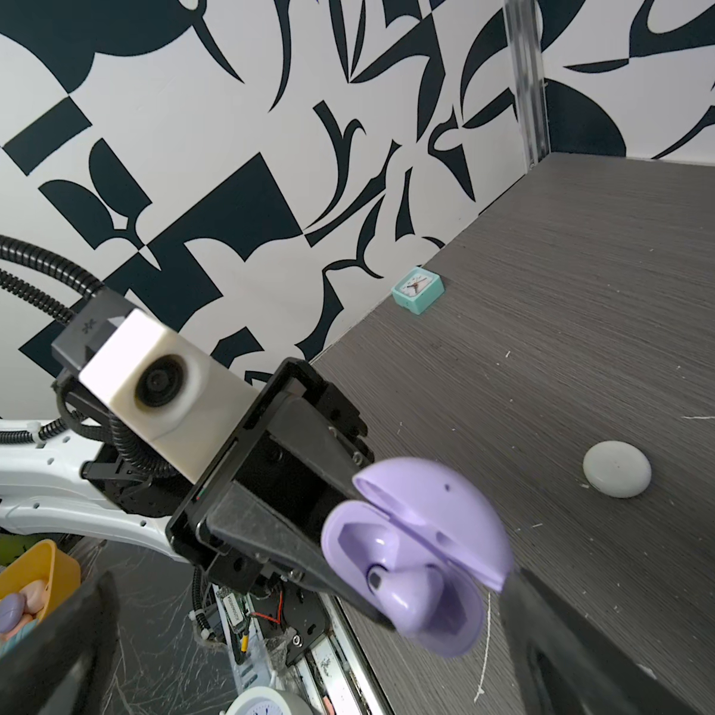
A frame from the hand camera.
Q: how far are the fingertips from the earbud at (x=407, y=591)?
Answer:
Distance is 2.6 centimetres.
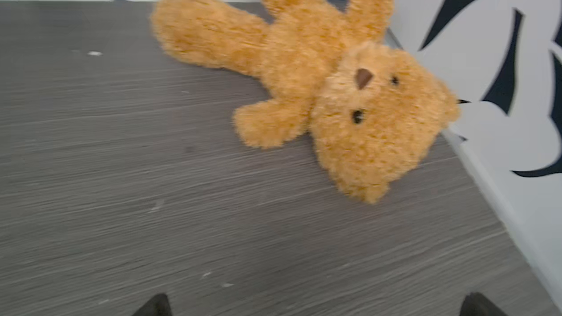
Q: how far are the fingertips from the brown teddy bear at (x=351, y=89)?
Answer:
Distance is 18.4 centimetres.
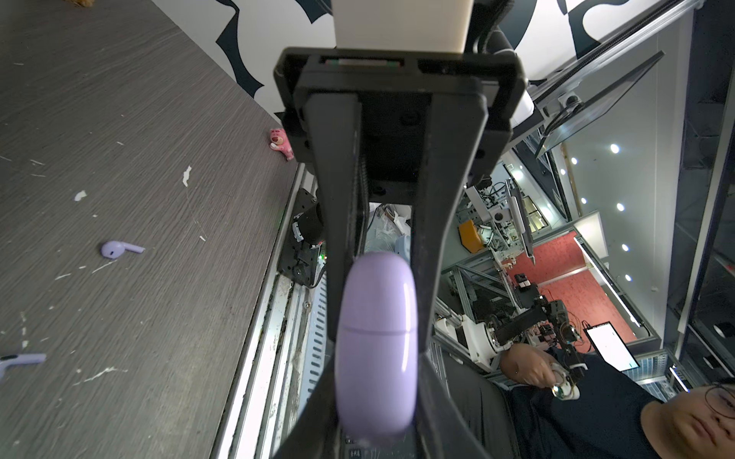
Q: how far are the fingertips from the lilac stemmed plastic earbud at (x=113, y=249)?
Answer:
Distance is 30.1 centimetres.
